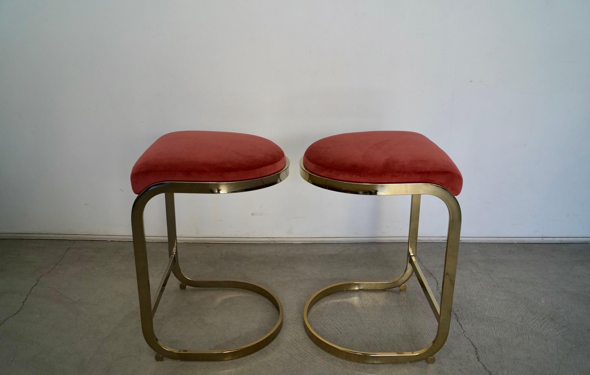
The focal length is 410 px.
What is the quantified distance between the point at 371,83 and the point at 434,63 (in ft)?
0.99

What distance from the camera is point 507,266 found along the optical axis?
1926 mm

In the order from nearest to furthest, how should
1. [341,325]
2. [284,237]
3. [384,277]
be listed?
[341,325]
[384,277]
[284,237]

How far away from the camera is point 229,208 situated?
6.83 ft

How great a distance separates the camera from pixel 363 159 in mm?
1163

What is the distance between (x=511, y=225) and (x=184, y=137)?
1735mm

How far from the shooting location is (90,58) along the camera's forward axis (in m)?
1.91

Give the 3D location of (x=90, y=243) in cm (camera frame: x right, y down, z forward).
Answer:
(-105, 29, 212)

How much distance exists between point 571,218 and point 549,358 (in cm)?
110

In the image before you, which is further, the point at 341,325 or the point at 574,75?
the point at 574,75

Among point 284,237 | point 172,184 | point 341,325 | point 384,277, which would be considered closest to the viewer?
point 172,184

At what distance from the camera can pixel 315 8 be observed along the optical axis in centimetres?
181

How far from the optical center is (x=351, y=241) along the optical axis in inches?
84.5

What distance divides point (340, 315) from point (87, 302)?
0.99 m

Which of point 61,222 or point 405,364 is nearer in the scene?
point 405,364

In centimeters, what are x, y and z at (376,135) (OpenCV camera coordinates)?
(28, -18, 140)

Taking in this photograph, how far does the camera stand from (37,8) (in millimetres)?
1854

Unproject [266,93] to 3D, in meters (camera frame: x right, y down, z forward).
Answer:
(-0.14, -0.44, 1.92)

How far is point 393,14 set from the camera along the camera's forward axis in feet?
6.00

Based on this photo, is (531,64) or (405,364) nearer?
(405,364)

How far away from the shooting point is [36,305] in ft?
5.23

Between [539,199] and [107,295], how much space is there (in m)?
2.10

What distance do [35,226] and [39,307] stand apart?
73cm
